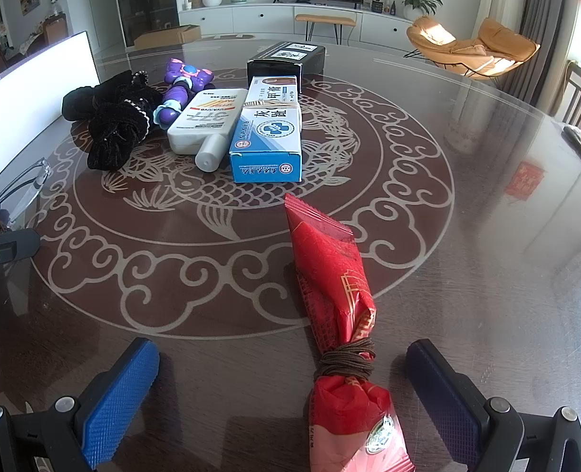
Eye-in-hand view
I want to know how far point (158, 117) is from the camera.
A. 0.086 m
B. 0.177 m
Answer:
B. 0.177 m
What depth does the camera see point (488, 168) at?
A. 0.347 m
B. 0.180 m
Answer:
B. 0.180 m
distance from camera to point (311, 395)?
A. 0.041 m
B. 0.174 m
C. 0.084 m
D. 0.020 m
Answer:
C. 0.084 m
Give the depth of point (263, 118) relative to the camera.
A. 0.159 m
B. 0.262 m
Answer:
A. 0.159 m
